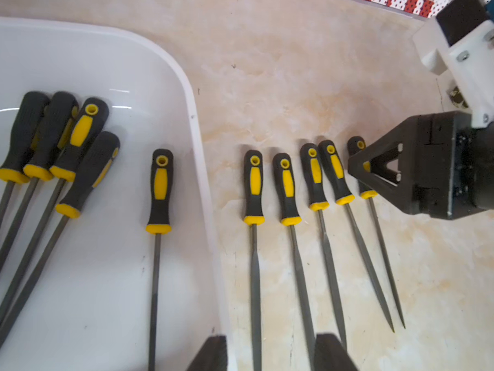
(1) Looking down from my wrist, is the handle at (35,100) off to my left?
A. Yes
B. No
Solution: A. Yes
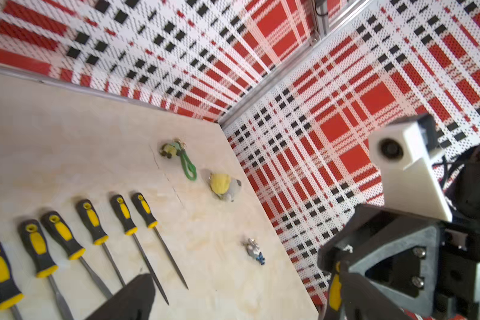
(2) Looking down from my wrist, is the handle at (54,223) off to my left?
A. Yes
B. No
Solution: A. Yes
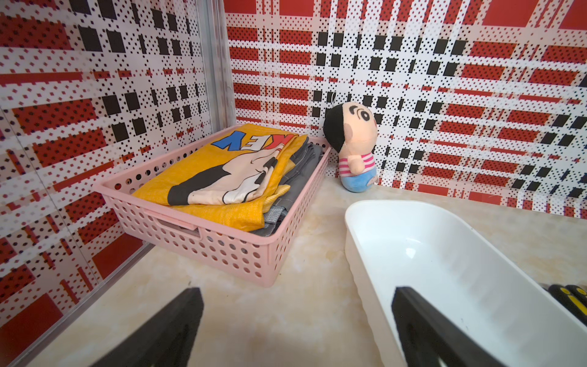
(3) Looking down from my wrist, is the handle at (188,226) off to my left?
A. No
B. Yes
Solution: B. Yes
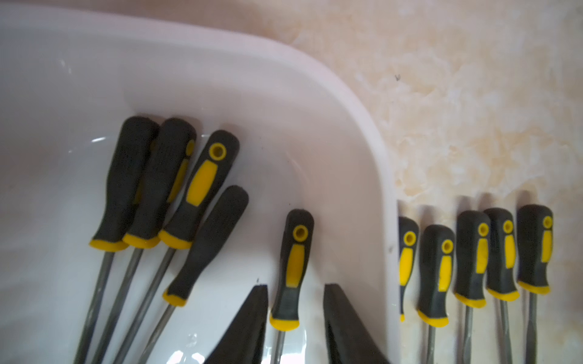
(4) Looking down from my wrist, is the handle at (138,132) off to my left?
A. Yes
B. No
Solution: A. Yes
